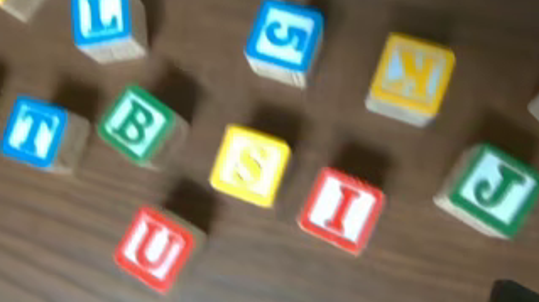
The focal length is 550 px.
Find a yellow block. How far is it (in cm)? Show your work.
Pixel: (255, 154)
Edges: (238, 198), (261, 133)
Size in pixels = sqrt((261 - 238)^2 + (198 - 133)^2) = 69 px
Physical size ≈ 3.2 cm
Depth = focal length * physical size / size in pixels = 550 * 3.2 / 69 = 25.5 cm
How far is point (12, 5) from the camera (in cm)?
30.1
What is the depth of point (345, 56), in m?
0.281
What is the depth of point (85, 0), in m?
0.280
